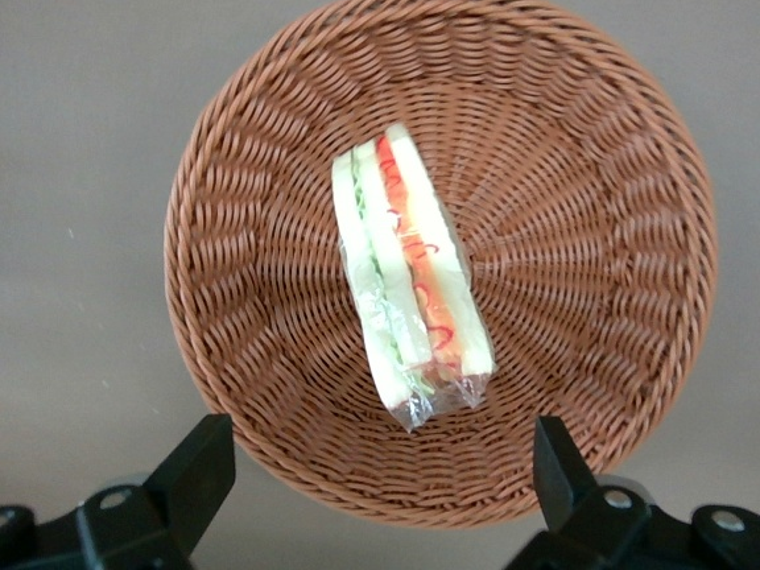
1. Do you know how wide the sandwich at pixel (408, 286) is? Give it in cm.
5.2 centimeters.
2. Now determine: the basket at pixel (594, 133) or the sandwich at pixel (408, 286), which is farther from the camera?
The basket.
